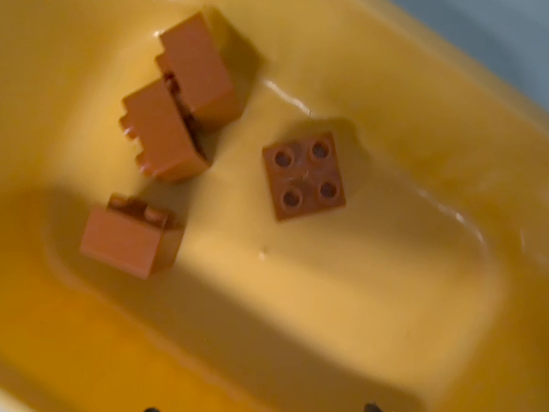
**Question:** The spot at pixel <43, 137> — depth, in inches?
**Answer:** 5.4 in.

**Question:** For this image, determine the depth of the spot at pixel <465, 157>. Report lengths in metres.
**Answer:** 0.131 m.

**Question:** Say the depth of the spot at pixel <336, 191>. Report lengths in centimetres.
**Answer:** 13.8 cm.

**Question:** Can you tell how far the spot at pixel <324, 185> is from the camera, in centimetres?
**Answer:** 14.0 cm.

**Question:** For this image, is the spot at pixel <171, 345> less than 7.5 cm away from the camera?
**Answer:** Nope.

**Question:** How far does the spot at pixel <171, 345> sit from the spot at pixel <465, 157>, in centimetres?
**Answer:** 15.4 cm.

